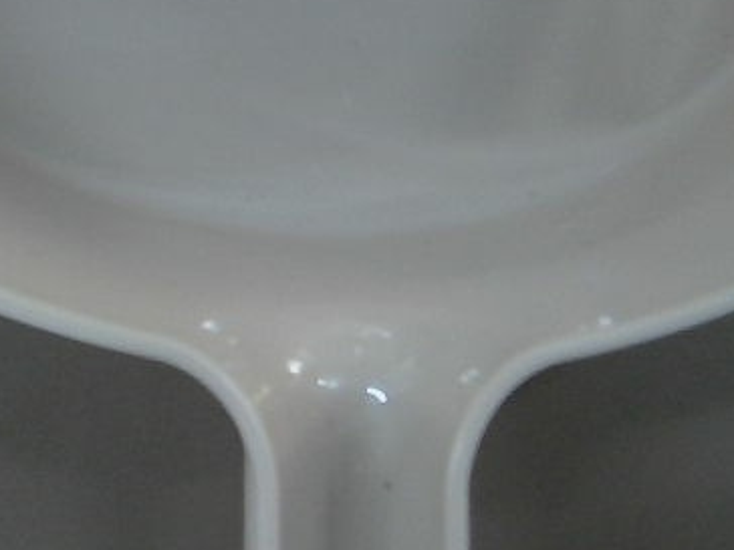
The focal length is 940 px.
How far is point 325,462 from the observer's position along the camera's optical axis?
141mm

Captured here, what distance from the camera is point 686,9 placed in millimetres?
187

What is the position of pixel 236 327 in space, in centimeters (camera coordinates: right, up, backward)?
(-2.1, -0.8, -14.8)

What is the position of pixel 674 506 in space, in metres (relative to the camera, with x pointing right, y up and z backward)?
(0.063, -0.048, -0.202)

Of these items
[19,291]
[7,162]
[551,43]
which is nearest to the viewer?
[19,291]

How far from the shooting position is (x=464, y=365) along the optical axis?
0.148 metres

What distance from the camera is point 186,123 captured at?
17.2 centimetres

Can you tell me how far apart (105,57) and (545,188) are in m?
0.085

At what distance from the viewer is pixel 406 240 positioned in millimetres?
171

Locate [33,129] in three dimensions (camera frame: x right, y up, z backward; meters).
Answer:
(-0.061, 0.027, -0.167)

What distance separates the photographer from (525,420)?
0.194 m

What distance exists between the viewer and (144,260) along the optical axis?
0.154 metres

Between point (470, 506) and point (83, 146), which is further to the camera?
point (470, 506)

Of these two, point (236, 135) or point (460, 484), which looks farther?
point (236, 135)

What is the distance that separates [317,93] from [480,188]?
0.117 feet

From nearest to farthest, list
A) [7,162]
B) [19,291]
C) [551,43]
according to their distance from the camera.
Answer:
[19,291], [7,162], [551,43]

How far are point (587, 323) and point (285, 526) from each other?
0.056 meters

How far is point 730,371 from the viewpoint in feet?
0.658

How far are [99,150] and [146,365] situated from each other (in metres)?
0.043

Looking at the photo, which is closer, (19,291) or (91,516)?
(19,291)

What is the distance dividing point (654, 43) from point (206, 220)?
0.304 ft

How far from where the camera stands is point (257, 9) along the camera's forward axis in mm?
174

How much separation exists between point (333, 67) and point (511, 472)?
0.089 m
